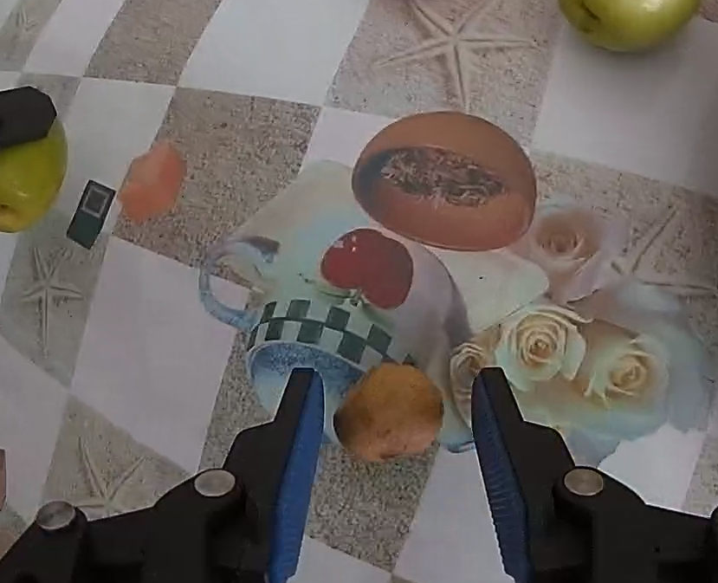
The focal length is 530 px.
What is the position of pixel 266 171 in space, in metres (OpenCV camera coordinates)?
(-0.030, -0.038, 0.165)

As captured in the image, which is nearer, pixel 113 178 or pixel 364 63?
pixel 364 63

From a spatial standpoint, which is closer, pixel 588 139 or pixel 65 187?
pixel 588 139

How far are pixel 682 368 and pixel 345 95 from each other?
0.13 meters

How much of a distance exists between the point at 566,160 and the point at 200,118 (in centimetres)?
12.6

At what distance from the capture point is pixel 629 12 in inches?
4.28

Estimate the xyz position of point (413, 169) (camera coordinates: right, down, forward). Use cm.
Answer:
(1.5, -3.5, 14.9)

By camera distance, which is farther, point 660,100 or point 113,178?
point 113,178

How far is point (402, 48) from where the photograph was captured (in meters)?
0.16

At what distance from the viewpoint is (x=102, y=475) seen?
0.17 metres

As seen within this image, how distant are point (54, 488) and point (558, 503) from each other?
0.613 ft

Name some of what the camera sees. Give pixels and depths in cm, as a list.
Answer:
- small brown fruit [389, 411]: 10.8 cm

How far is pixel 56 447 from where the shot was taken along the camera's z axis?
0.579ft

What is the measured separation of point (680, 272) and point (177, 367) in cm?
15.0

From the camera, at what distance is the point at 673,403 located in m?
0.12

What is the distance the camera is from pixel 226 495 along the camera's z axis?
6.9 cm

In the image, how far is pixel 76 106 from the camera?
20.6cm

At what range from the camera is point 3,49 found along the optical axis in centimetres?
24.8
